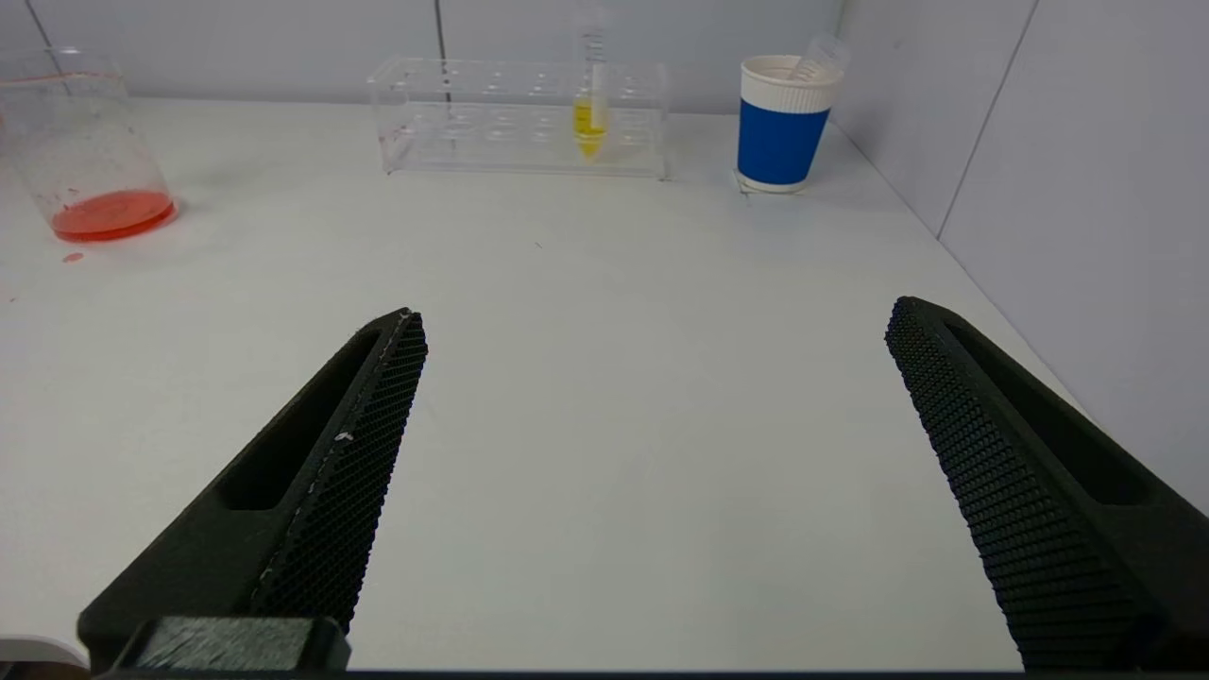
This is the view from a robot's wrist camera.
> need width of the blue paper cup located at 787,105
2.5 in
